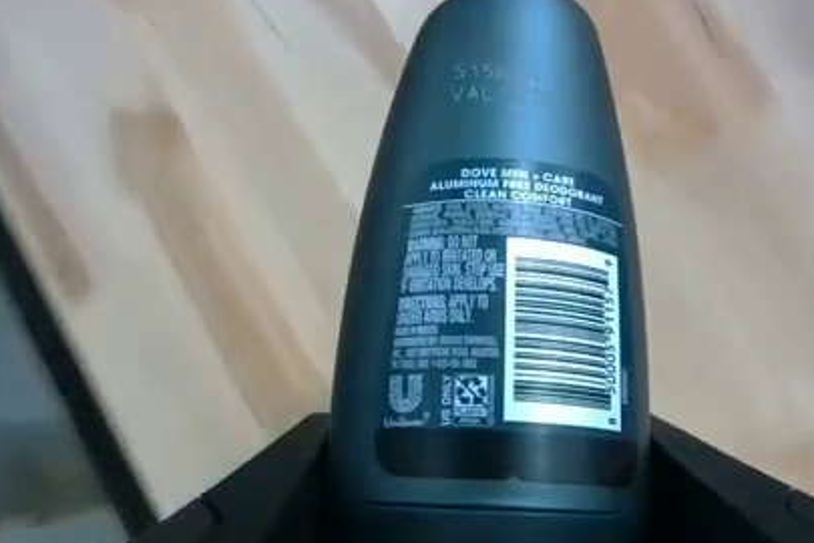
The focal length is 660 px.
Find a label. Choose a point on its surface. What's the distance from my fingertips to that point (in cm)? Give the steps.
Where the fingertips would meet: pixel (486, 448), depth ≈ 10.9 cm
Label: pixel (505, 352), depth ≈ 7.4 cm
Ahead = object depth − fingertip depth = 7.4 − 10.9 = -3.5 cm
Right of the fingertips ≈ -0.1 cm
Down from the fingertips ≈ -1.7 cm
Distance = √(ahead² + right² + down²) = √((-3.5)² + (-0.1)² + (-1.7)²) = 3.9 cm
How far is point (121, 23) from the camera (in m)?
0.27
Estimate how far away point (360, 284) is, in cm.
8.5
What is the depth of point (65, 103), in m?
0.28
